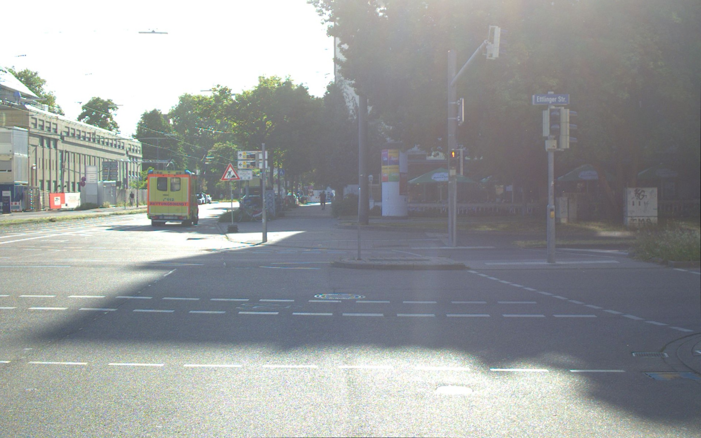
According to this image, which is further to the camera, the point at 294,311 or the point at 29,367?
the point at 294,311

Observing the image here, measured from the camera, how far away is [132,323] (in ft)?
49.3

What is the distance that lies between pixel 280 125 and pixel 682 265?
56473 mm

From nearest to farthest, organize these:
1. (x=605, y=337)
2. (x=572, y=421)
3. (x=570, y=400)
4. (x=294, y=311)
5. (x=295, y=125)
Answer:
(x=572, y=421), (x=570, y=400), (x=605, y=337), (x=294, y=311), (x=295, y=125)

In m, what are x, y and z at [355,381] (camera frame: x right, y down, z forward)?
(0.06, 1.42, 10.70)

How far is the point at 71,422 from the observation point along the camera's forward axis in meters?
8.66

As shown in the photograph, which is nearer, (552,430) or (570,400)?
(552,430)

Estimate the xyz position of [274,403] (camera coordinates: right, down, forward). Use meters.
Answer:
(-0.56, 1.42, 9.47)

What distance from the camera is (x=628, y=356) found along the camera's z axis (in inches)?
500

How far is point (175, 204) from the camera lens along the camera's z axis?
6112 centimetres

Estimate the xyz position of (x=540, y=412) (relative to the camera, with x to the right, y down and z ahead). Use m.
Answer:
(1.43, 1.46, 9.32)

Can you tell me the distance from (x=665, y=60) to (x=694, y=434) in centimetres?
3427

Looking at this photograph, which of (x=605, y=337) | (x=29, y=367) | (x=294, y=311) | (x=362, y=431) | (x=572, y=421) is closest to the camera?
(x=362, y=431)

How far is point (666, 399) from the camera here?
10.1m

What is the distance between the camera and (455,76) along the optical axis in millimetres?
45409

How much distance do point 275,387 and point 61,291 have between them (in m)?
9.67

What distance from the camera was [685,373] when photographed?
11.5 m

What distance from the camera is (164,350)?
12.5 meters

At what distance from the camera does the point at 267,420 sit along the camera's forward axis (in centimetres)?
881

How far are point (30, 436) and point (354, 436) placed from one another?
2.10 meters

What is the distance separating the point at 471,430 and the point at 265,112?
6968cm

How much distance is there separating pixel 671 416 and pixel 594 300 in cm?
951
